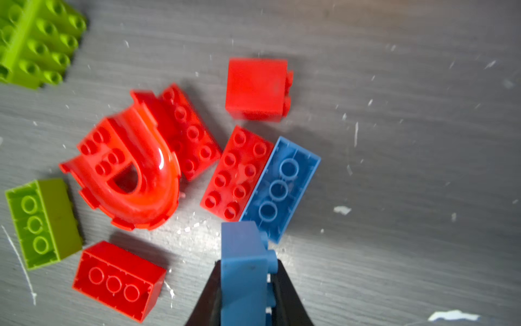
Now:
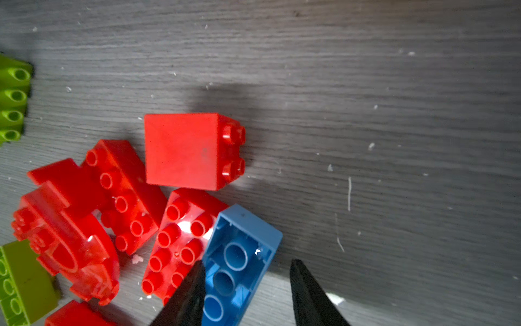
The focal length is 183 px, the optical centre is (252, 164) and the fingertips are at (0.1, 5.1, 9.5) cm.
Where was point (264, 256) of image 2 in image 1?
[312, 165]
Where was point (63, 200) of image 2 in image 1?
[153, 120]
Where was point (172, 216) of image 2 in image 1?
[238, 141]
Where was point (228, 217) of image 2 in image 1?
[284, 139]
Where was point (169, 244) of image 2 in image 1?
[233, 164]
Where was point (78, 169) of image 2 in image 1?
[156, 101]
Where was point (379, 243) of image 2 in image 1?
[374, 167]
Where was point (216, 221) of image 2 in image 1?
[276, 144]
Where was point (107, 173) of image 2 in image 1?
[179, 108]
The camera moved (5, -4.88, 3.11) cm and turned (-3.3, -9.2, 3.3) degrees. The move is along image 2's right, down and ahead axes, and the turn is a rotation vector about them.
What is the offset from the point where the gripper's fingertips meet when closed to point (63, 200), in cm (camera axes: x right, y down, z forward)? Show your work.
Same point in image 1: (153, 120)
Lens distortion: small
Without the rotation = (153, 120) rotated by (3.3, 9.2, -3.3) degrees = (185, 117)
Shift in x = 185 - 63 = 122 px
Pixels from centre = 185 - 252 = -67 px
Depth = (focal length × move right - pixels from centre × move ahead) / shift = (183 × 5 - (-67) × 3.11) / 122 = (915 - (-208.37)) / 122 = 1123.37 / 122 = 9.2 cm
Right of the camera = (x - centre x) × depth / focal length = (63 - 252) × 9.2 / 183 = -9.5 cm
Down from the camera = (y - centre y) × depth / focal length = (200 - 164) × 9.2 / 183 = 1.8 cm
Offset = (right, down, depth) - fingertips = (-9.5, 1.8, 9.2) - (0.1, 5.1, 9.5) = (-9.6, -3.3, -0.3) cm
Would closing now pinch that exact spot? no
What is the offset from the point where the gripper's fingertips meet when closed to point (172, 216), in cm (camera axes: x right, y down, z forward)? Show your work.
Same point in image 1: (238, 141)
Lens distortion: small
Without the rotation = (238, 141) rotated by (3.3, 9.2, -3.3) degrees = (266, 130)
Shift in x = 266 - 172 = 94 px
Pixels from centre = 266 - 252 = 14 px
Depth = (focal length × move right - pixels from centre × move ahead) / shift = (183 × 5 - 14 × 3.11) / 94 = (915 - 43.54) / 94 = 871.46 / 94 = 9.3 cm
Right of the camera = (x - centre x) × depth / focal length = (172 - 252) × 9.3 / 183 = -4.1 cm
Down from the camera = (y - centre y) × depth / focal length = (216 - 164) × 9.3 / 183 = 2.6 cm
Offset = (right, down, depth) - fingertips = (-4.1, 2.6, 9.3) - (0.1, 5.1, 9.5) = (-4.2, -2.5, -0.2) cm
Would closing now pinch that exact spot? no
